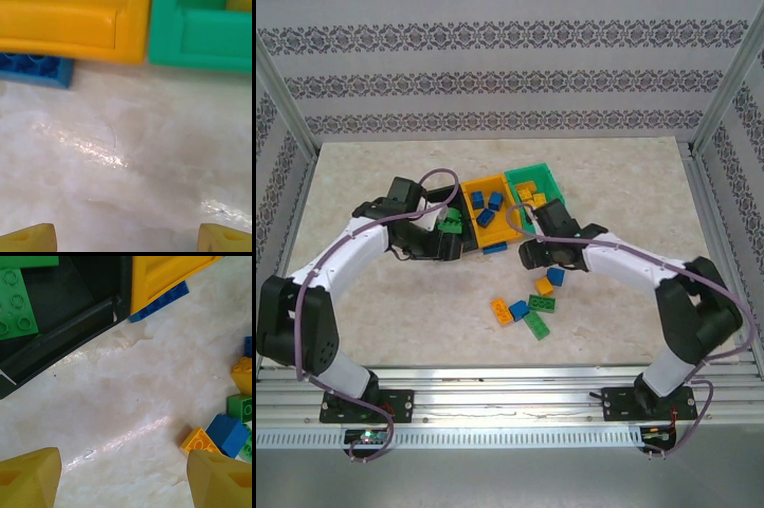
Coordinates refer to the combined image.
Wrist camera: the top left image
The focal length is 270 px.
Prompt: quick q: the green bin @ (247,36) under 20cm from the cam?
A: Yes
B: No
Response: A

Prompt: 40cm: is the surface at (82,102) farther than that from the camera?
A: No
B: Yes
Response: A

Prompt: Compared with the orange-yellow bin @ (46,27), is the surface at (54,219) farther from the camera?
A: No
B: Yes
Response: B

Prompt: What's the depth to the surface at (68,67)?
A: 30.4cm
B: 8.8cm
C: 16.4cm
D: 4.8cm
Response: C

